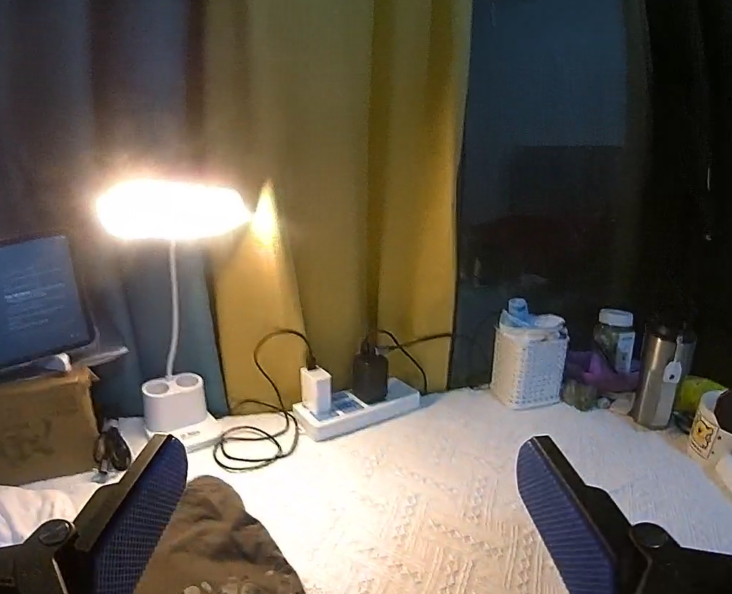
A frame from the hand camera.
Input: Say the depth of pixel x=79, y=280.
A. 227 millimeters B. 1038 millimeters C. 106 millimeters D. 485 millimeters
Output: D
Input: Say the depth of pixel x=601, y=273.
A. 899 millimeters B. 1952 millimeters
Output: A
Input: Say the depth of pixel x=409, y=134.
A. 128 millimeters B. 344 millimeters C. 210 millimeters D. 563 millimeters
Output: D
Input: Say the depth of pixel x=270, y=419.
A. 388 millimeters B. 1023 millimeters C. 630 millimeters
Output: C
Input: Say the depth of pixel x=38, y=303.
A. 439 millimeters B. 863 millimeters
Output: A
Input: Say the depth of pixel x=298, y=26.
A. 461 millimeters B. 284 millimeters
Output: A
